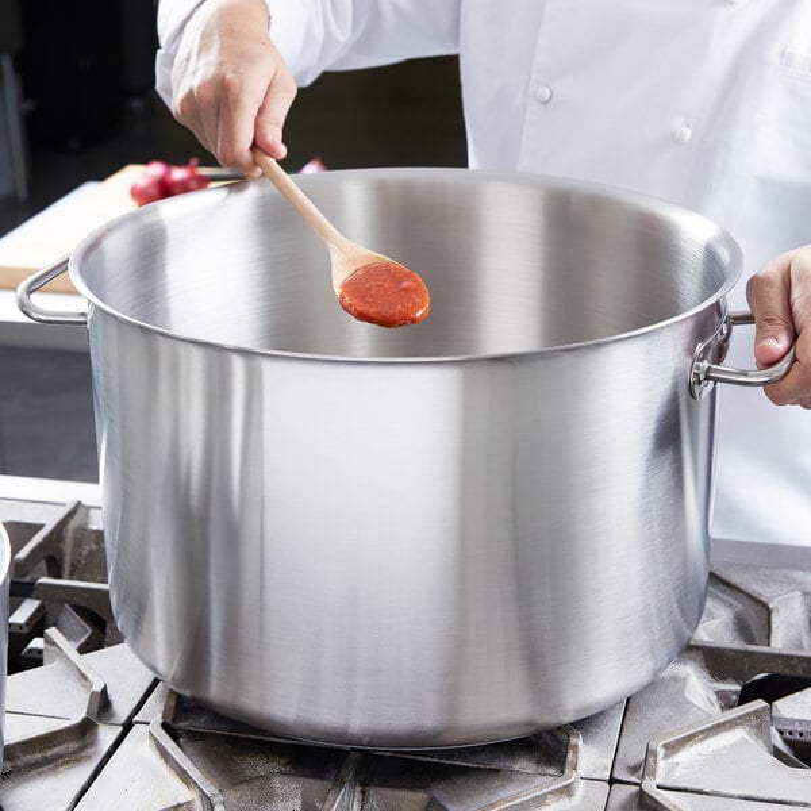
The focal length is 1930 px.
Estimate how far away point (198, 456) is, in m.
1.144
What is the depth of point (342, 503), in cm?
111.0
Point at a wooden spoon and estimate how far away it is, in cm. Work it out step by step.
Pixel: (357, 264)
Opposite edges: (253, 150), (414, 323)
Apparent span = √((414 − 253)² + (323 − 150)²) = 236 px
Real span ≈ 17.3 cm
Depth = focal length × real span / apparent span = 1930 × 17.3 / 236 = 141.5 cm
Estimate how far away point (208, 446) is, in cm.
113.6
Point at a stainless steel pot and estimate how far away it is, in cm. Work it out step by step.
Pixel: (408, 450)
Opposite edges: (100, 456), (711, 445)
Apparent span = √((711 − 100)² + (456 − 445)²) = 611 px
Real span ≈ 36.9 cm
Depth = focal length × real span / apparent span = 1930 × 36.9 / 611 = 116.6 cm
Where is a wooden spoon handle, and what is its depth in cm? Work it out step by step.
Pixel: (298, 199)
Opposite edges: (253, 150), (338, 243)
Apparent span = √((338 − 253)² + (243 − 150)²) = 126 px
Real span ≈ 9.3 cm
Depth = focal length × real span / apparent span = 1930 × 9.3 / 126 = 142.5 cm
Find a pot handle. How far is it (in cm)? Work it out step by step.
Pixel: (730, 373)
Opposite edges: (692, 365), (794, 357)
Apparent span = √((794 − 692)² + (365 − 357)²) = 102 px
Real span ≈ 6.2 cm
Depth = focal length × real span / apparent span = 1930 × 6.2 / 102 = 117.3 cm
